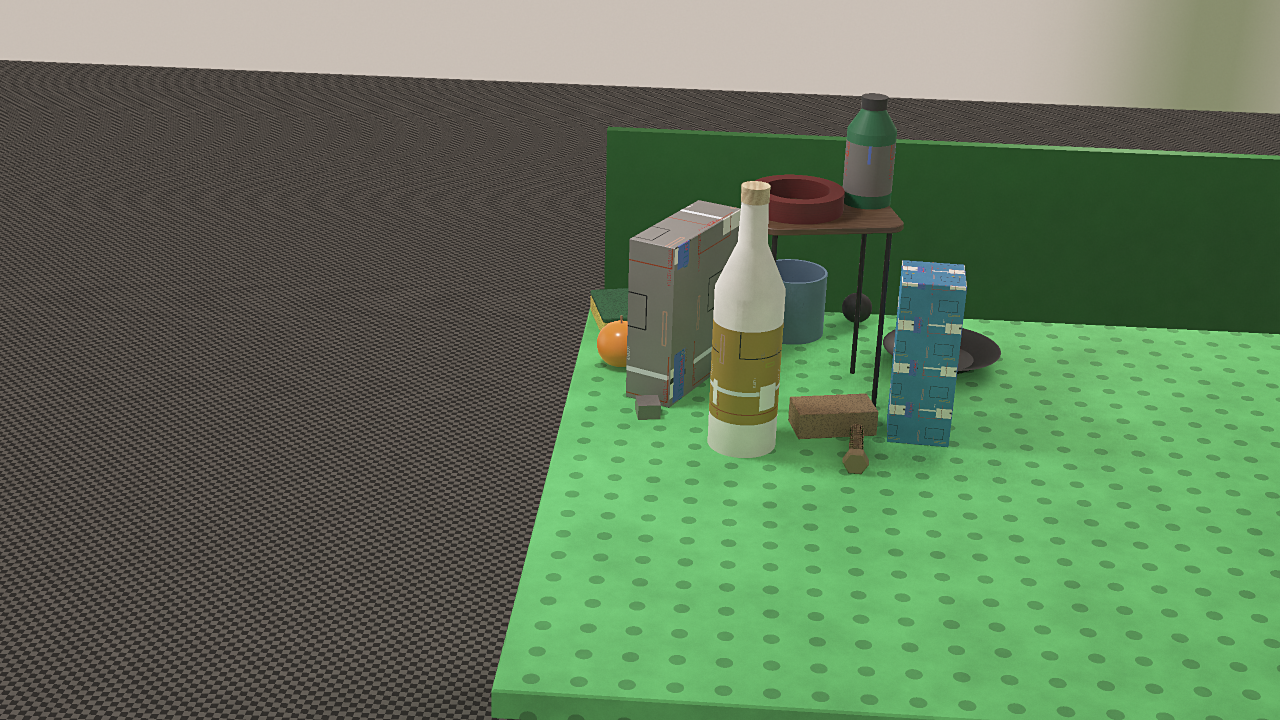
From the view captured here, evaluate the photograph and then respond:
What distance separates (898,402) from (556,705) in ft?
1.99

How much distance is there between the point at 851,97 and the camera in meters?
6.38

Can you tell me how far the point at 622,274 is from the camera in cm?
251.0

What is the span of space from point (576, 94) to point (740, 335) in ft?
15.54

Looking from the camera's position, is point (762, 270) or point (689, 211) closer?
point (762, 270)

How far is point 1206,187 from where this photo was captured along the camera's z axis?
2.39 meters

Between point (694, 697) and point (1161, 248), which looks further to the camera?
point (1161, 248)

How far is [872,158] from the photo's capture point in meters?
1.82

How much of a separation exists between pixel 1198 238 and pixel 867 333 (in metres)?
0.65

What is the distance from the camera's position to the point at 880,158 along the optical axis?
181.9 centimetres

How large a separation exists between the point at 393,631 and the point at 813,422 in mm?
1310

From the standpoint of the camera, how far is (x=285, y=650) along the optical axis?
281.1 cm

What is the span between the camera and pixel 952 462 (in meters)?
1.77

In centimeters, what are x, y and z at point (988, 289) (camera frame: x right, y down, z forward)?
(53.7, -10.9, 247.9)

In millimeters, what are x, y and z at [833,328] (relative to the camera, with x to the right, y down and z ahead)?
(254, -41, 2111)

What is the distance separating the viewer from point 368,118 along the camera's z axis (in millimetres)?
5929

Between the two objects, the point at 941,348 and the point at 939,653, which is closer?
the point at 939,653

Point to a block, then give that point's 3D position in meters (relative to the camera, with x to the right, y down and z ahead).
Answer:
(647, 407), at (0.009, 0.054, 1.842)
